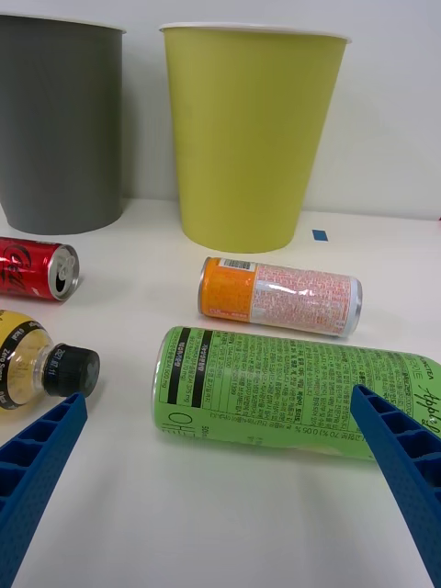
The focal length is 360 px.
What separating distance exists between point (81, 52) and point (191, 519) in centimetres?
42.2

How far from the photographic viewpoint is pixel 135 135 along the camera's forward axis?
548 mm

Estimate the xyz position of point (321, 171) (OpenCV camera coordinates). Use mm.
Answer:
(160, -194, 564)

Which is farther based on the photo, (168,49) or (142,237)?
(142,237)

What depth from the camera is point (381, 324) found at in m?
0.336

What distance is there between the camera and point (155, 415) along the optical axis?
19.6 cm

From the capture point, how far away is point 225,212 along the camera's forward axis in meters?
0.420

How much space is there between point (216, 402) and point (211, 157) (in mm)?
285

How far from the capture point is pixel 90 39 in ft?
1.185

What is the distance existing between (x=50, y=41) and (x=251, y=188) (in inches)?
9.47

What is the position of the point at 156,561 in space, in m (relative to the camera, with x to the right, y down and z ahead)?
(-0.029, 0.125, 0.167)

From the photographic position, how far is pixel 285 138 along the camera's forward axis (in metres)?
0.371

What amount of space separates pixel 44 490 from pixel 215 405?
9.8cm

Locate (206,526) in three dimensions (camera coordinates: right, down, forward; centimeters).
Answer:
(-0.7, 11.8, 18.1)

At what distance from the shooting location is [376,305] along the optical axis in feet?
1.193

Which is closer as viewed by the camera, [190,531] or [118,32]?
[190,531]

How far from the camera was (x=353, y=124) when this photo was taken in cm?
52.3

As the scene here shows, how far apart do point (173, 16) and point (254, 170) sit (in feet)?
0.868

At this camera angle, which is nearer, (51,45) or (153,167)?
(51,45)

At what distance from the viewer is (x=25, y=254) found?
0.313 meters

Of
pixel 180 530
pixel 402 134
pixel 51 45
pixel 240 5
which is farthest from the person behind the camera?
pixel 402 134

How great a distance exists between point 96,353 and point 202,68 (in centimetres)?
28.2

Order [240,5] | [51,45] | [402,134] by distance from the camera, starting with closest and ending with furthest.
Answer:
[51,45], [240,5], [402,134]
